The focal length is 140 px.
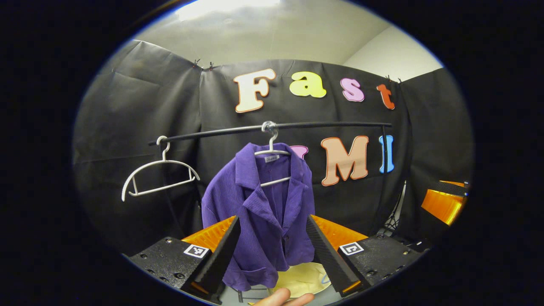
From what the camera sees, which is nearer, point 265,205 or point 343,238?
point 343,238

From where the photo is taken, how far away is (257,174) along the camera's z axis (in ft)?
0.925

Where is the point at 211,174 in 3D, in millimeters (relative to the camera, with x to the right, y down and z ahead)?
(-337, 122, 696)

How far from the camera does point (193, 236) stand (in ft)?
0.272

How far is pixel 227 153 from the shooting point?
0.725 meters

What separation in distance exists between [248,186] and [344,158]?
592mm

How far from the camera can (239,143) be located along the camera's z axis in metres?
0.733

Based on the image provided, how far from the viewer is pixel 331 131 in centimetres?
67.9

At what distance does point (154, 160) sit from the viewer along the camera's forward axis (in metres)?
0.402

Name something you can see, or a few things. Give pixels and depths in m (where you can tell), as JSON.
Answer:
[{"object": "empty hanger", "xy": [159, 177]}, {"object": "purple jacket", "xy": [264, 212], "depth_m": 0.264}, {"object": "rail", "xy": [272, 127], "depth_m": 0.354}, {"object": "hamper", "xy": [303, 279]}]

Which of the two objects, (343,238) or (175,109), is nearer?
(343,238)

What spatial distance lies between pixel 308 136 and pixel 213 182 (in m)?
0.570

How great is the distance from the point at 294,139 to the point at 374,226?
0.792 meters

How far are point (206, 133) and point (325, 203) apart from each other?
0.696 m

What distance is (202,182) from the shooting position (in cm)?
68.0

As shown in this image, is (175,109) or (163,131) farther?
(175,109)

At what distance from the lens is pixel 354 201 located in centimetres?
65.5

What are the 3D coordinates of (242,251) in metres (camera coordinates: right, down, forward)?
(-0.070, 0.254, 0.236)
